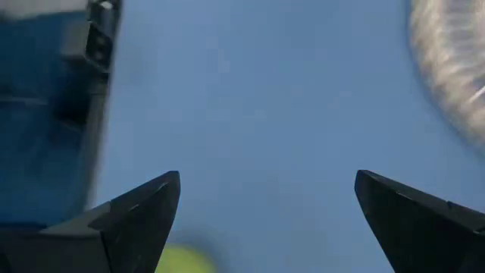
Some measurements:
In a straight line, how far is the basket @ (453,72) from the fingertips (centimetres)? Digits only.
25.4
